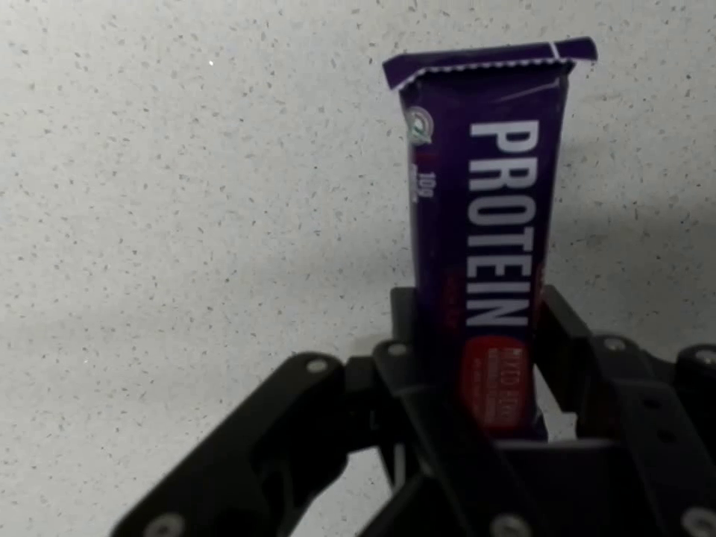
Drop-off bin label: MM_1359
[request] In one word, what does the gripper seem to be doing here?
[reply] Grasping
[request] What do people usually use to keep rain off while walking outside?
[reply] An umbrella
[request] What's the camera depth reading for the spot at pixel 396,104? Roughly is fine.
[reply] Maybe 264 millimetres.
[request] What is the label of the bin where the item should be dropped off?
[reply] The drop-off bin label is MM_1359.
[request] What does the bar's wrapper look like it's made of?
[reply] It looks like thin, shiny plastic film.
[request] Let me know the depth of the spot at pixel 206,409. Roughly is fine.
[reply] Roughly 327 millimetres.
[request] How far is the dark purple PROTEIN bar wrapper at 489,201 from me, looking through this camera? Roughly is fine.
[reply] The camera is 126 millimetres from the dark purple PROTEIN bar wrapper at 489,201.
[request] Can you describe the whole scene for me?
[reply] A black gripper reaches in from the bottom of the view, with its jaws around a packaged snack bar in a dark purple wrapper with a red patch. Beneath it is a pale, speckled surface that is otherwise mostly empty.
